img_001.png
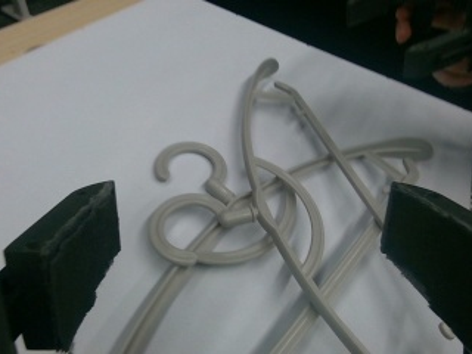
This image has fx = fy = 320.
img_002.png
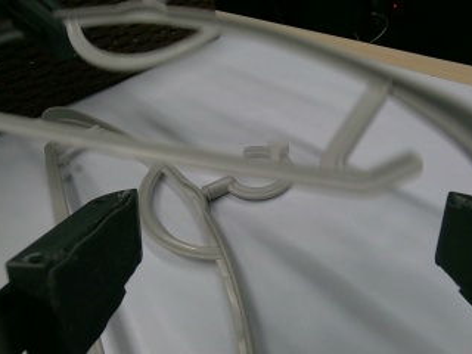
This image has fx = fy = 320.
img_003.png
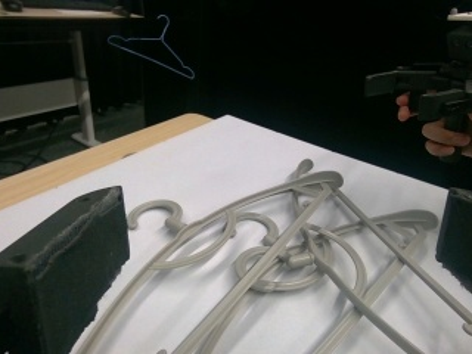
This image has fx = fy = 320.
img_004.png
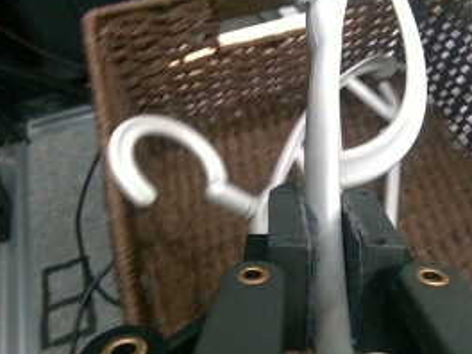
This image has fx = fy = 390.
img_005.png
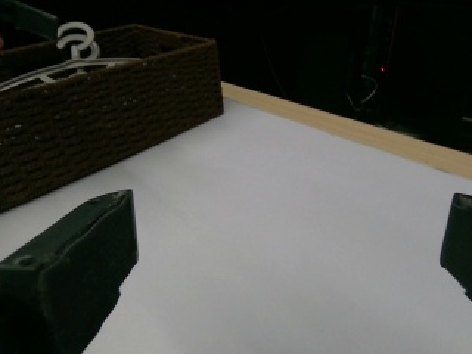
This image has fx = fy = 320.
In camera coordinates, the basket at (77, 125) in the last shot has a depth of sixteen inches.
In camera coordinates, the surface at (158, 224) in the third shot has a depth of fifteen inches.
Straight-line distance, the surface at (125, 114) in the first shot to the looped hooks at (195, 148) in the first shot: three inches.
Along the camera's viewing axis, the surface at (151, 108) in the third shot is sixty-nine inches out.
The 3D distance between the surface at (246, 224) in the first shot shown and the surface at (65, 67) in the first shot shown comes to eleven inches.
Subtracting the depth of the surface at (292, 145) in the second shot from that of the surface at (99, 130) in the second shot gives two inches.
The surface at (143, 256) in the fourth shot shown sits eight inches from the camera.
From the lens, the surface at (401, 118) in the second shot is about twelve inches away.
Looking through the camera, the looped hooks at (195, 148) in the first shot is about twelve inches away.
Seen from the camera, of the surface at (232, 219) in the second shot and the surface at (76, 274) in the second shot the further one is the surface at (232, 219) in the second shot.
